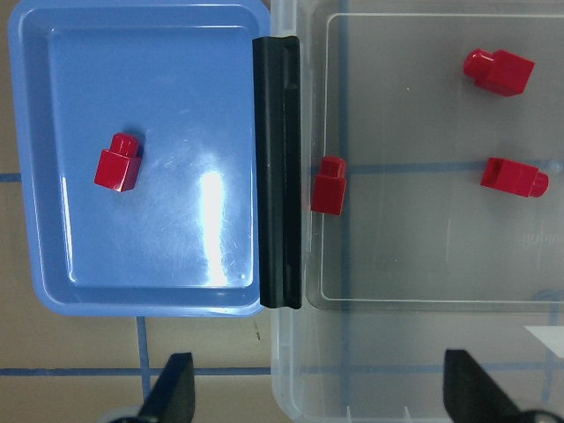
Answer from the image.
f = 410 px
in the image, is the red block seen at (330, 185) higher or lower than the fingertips The red block seen at (330, 185) is higher in the image.
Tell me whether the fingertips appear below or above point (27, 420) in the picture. In the picture, the fingertips are above point (27, 420).
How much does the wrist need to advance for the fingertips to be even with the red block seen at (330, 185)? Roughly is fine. 10 inches.
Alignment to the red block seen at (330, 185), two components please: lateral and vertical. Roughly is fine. 1 inch to the right and 2 inches up.
